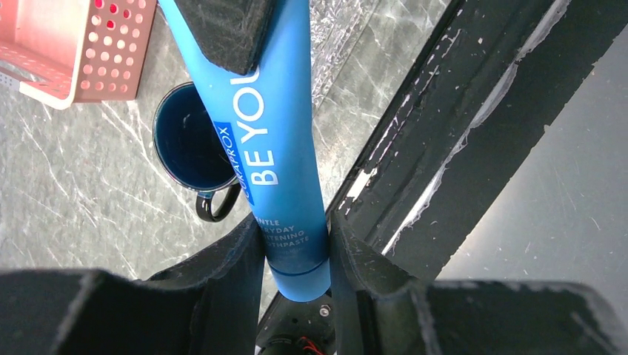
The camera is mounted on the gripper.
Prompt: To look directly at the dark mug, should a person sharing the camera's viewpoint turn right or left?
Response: left

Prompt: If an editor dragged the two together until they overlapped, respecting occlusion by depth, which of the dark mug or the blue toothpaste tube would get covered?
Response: the dark mug

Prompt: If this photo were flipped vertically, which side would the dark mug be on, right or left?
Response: left

